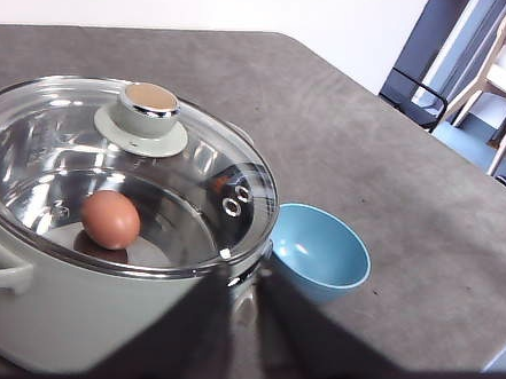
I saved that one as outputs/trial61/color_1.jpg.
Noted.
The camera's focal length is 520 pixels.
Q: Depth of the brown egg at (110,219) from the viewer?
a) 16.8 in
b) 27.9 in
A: a)
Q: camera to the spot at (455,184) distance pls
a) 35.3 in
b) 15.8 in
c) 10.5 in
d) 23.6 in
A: a)
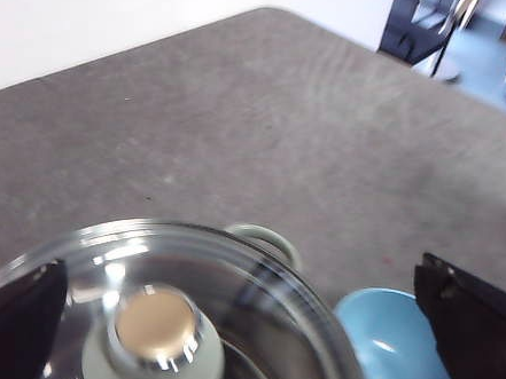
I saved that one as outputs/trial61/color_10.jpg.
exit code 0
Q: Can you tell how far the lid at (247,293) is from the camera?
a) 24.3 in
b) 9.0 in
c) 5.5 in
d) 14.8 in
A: d)
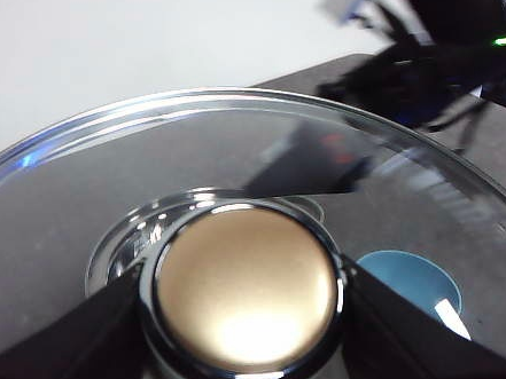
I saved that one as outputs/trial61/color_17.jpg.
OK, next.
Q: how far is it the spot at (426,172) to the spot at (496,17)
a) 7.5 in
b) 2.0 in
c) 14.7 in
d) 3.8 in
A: a)
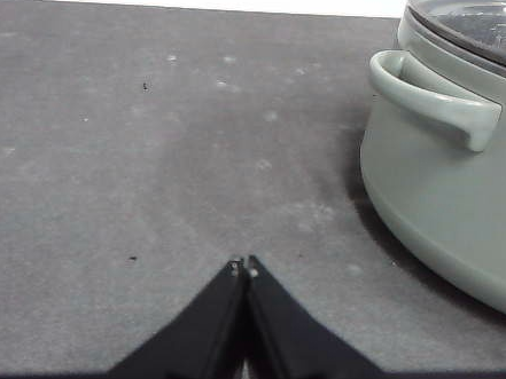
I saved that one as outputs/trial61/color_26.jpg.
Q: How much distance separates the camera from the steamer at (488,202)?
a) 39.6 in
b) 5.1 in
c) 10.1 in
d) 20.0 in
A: c)
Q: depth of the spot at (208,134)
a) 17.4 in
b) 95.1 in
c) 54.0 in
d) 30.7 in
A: a)
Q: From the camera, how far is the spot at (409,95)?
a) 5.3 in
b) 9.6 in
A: b)
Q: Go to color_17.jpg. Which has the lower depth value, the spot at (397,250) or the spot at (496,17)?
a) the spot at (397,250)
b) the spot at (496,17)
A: b)
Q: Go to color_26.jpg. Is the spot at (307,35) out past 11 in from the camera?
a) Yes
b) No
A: a)
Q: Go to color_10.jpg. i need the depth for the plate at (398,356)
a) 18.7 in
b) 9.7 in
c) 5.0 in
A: a)
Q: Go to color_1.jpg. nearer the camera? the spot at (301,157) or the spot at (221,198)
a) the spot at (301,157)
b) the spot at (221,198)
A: b)
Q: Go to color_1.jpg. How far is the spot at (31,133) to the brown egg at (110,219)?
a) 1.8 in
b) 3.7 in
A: b)
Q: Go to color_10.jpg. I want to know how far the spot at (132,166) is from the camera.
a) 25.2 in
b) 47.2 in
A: a)
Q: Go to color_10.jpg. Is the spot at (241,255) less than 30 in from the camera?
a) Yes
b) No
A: a)
